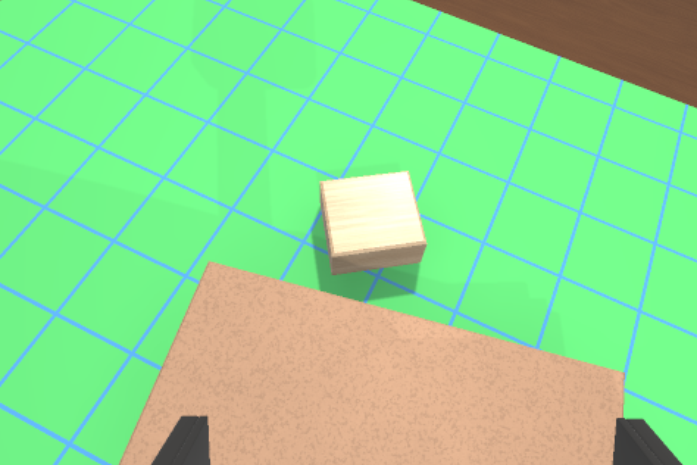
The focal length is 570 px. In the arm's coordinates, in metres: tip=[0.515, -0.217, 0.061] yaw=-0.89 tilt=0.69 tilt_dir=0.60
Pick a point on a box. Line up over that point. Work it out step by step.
Box: at (369, 398)
Going straight down, the gripper lands at: (404, 462)
Error right in the image ≈ -0.010 m
Error up in the image ≈ 0.017 m
Image right, in the arm's axes = (cos(yaw), sin(yaw)) = (cos(-0.89), sin(-0.89)) = (0.629, -0.777)
Image up, in the arm's axes = (-sin(yaw), cos(yaw)) = (0.777, 0.629)
Move = error right × image right + error up × image up = -0.010 × (0.629, -0.777) + 0.017 × (0.777, 0.629) = (0.007, 0.018) m
Target = tip + move = (0.515, -0.217) + (0.007, 0.018) = (0.522, -0.199) m
Length of the move = √(0.007² + 0.018²) = 0.019 m
Lined up before the move (within 0.02 m)? 0.019 < 0.02, so yes
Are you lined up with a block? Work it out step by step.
Block: at (371, 222)
Going straight down, the gripper lands at: (404, 462)
Error right in the image ≈ -0.007 m
Error up in the image ≈ 0.085 m
Image right, in the arm's axes = (cos(yaw), sin(yaw)) = (cos(-0.89), sin(-0.89)) = (0.629, -0.777)
Image up, in the arm's axes = (-sin(yaw), cos(yaw)) = (0.777, 0.629)
Move = error right × image right + error up × image up = -0.007 × (0.629, -0.777) + 0.085 × (0.777, 0.629) = (0.062, 0.059) m
Target = tip + move = (0.515, -0.217) + (0.062, 0.059) = (0.577, -0.158) m
Length of the move = √(0.062² + 0.059²) = 0.086 m
Lined up (within 0.02 m)? 0.086 ≥ 0.02, so no
